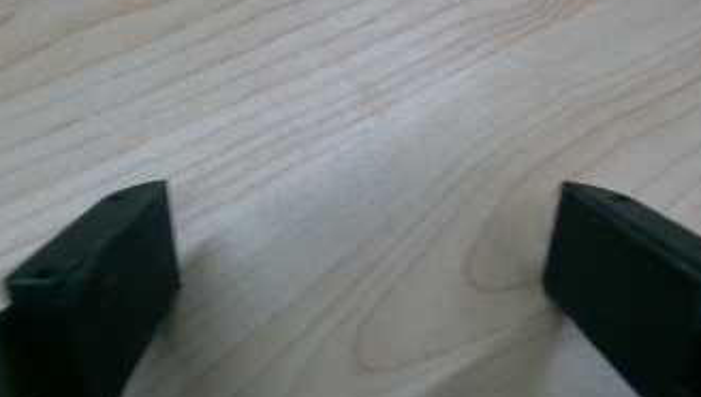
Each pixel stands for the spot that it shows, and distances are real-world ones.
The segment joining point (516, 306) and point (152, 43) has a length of 11 cm.
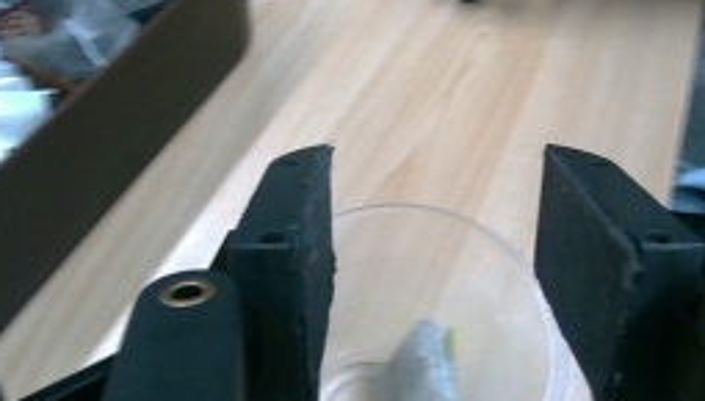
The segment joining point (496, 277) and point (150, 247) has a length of 14 cm.
